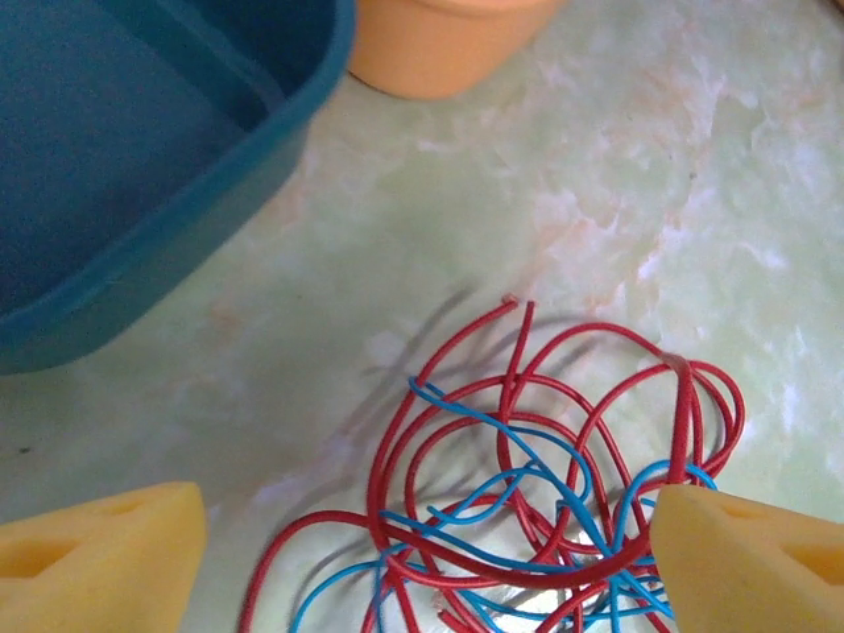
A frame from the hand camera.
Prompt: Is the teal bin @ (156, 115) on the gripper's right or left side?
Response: left

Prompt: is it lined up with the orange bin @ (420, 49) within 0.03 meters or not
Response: no

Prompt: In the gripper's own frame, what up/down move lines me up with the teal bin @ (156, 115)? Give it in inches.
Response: 1.8 inches up

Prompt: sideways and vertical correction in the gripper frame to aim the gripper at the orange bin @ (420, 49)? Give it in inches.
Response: 0.2 inches to the left, then 2.6 inches up

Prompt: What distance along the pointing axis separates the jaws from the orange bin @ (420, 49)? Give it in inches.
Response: 5.2 inches

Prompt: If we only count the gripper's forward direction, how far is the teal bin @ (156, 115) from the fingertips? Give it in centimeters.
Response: 12.1 centimeters

